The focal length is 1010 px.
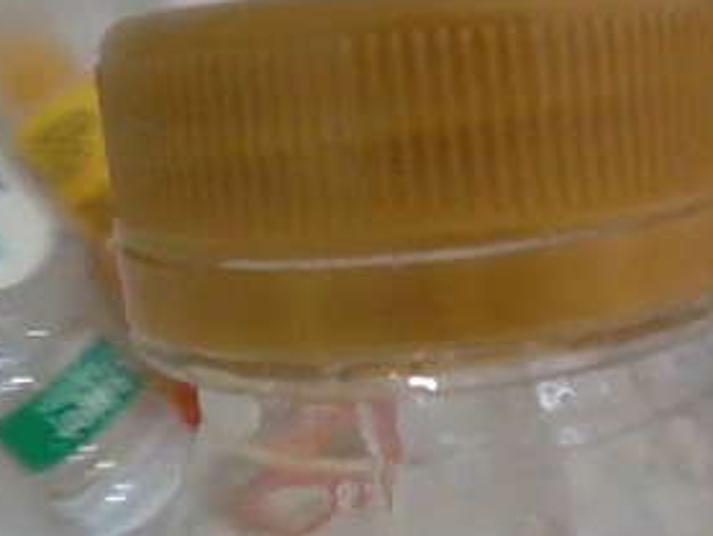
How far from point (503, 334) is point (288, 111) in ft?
0.065

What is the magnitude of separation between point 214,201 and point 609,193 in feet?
0.086

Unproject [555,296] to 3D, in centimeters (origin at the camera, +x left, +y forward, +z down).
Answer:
(-1.3, 6.3, 0.2)

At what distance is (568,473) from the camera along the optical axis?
0.211 ft

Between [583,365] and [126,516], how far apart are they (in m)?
0.250

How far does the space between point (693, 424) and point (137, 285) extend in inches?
1.64

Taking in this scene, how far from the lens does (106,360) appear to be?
0.958 ft

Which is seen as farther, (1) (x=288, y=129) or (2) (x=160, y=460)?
(2) (x=160, y=460)

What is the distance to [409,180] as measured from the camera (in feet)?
0.207

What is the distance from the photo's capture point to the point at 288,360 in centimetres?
6.8

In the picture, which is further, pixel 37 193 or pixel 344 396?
pixel 37 193

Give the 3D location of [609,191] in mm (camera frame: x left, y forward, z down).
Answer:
(-16, 64, -5)

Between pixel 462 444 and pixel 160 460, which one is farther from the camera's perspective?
pixel 160 460

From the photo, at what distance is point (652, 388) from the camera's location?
66mm

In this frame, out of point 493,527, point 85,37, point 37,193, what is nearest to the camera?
point 493,527

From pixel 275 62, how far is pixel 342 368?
0.79 inches

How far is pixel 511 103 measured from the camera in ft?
0.205

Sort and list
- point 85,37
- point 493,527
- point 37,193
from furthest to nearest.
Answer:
point 85,37 > point 37,193 > point 493,527

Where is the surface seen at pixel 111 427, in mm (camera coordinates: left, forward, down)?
(65, 288, 43)

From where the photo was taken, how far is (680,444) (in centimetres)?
6.7

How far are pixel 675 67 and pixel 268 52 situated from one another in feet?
0.088

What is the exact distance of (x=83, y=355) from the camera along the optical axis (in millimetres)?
288

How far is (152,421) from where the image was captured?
0.298m
